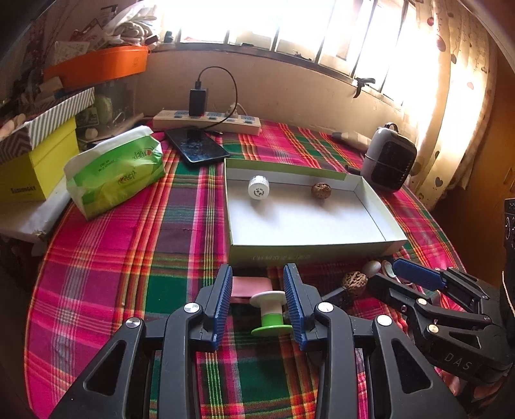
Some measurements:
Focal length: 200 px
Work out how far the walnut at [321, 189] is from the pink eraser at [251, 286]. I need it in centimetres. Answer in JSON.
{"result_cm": 18.3}
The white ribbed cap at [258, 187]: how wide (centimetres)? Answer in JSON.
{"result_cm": 2.7}
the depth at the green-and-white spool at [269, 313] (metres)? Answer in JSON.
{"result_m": 0.137}
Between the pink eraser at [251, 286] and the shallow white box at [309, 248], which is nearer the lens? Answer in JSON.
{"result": "pink eraser"}
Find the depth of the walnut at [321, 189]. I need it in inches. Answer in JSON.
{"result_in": 10.8}
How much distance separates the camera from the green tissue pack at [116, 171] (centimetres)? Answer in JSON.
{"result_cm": 19.5}
